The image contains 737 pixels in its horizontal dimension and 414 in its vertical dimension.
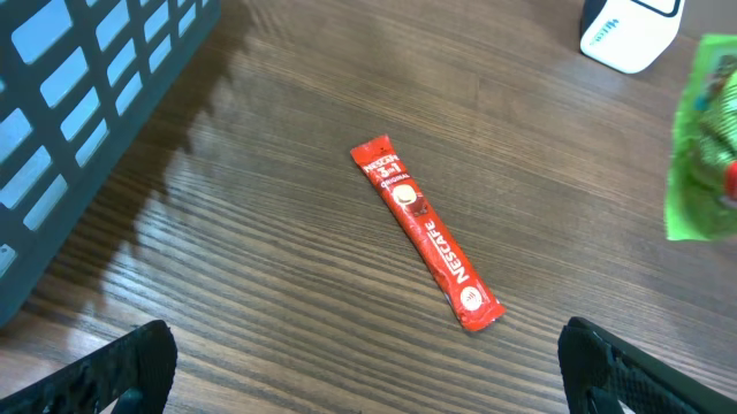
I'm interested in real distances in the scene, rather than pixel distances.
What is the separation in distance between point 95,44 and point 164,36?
0.227ft

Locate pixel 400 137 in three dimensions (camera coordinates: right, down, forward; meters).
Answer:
(0.026, -0.059, 0.314)

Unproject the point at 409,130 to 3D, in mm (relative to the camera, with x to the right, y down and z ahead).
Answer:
(34, -66, 320)

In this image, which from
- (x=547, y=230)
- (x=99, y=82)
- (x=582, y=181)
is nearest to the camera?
(x=99, y=82)

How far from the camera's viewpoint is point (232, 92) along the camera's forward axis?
0.292 meters

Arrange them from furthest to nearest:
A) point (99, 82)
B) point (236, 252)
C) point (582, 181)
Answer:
point (582, 181), point (236, 252), point (99, 82)

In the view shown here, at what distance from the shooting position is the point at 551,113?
382 mm

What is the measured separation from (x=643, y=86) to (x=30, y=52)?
0.566 metres

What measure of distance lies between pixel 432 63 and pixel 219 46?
198 mm

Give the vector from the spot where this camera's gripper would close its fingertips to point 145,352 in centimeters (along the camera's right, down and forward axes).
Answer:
(-4.8, -0.2, -1.5)

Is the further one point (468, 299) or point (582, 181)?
point (582, 181)

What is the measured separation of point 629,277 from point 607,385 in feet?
0.931

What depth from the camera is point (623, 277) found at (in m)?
0.303

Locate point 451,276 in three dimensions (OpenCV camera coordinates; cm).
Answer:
(5.5, 4.6, 25.1)

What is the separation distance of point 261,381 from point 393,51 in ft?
1.010

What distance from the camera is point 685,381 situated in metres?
0.066

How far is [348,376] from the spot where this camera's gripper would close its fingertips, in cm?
13.8

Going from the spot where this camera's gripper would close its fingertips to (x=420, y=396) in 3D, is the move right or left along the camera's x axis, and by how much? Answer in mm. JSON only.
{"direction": "right", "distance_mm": 32}

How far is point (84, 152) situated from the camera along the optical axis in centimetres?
18.0

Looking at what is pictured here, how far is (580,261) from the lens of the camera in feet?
0.985

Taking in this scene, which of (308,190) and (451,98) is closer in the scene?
(308,190)

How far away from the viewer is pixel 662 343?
28.3 centimetres

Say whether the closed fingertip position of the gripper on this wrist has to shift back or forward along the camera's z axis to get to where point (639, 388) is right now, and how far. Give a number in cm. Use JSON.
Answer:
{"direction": "back", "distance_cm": 2.8}

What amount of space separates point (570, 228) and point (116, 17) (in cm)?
33.6

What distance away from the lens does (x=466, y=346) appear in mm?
243

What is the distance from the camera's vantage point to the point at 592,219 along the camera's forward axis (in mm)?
326

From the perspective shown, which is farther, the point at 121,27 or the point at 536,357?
the point at 536,357
